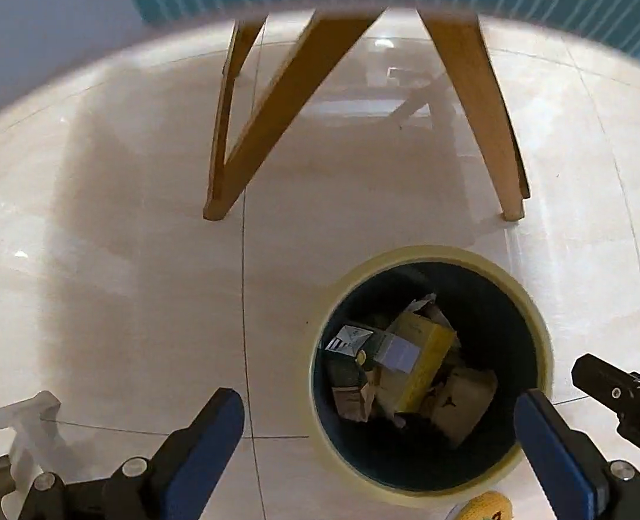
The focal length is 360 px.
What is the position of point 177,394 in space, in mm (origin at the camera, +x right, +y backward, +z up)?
(-202, -451, -178)

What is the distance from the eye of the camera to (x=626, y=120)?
0.490 metres

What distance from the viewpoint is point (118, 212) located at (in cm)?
51.8

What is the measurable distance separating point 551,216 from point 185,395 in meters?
0.581

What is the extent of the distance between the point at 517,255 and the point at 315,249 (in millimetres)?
278

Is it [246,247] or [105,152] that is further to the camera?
[105,152]

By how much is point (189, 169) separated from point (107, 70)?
1.221 ft

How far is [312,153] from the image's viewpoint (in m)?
0.505

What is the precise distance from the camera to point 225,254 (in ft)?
1.589

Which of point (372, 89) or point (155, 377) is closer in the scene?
point (155, 377)

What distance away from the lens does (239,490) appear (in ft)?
1.322

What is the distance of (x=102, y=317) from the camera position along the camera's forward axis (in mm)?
482

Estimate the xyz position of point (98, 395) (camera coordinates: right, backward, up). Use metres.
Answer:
(-0.354, -0.461, -0.195)

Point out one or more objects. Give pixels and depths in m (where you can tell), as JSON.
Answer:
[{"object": "tiled floor", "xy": [112, 280], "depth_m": 0.493}, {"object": "round bin", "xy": [545, 345]}, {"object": "trash", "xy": [418, 363]}]

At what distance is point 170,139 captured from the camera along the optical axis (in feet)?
1.766

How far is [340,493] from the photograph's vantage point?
403mm

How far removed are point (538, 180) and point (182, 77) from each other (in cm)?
62.2
